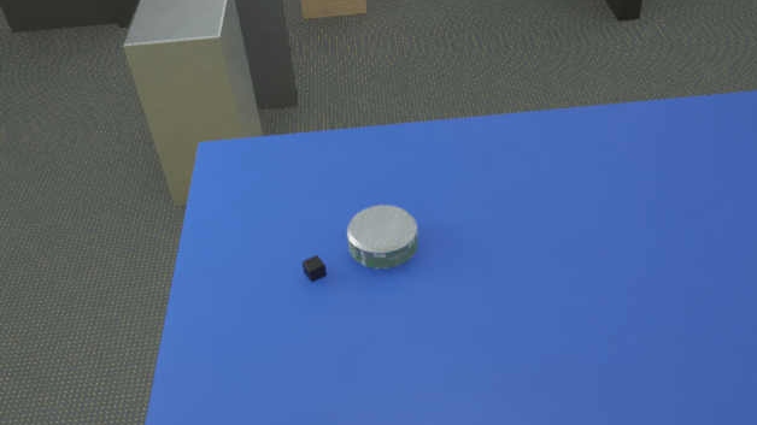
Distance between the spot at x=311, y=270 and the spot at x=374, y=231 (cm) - 8.8cm
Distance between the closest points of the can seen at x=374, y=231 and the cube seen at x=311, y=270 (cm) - 3.9cm
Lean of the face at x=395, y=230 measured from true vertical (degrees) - 90 degrees
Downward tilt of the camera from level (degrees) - 41 degrees
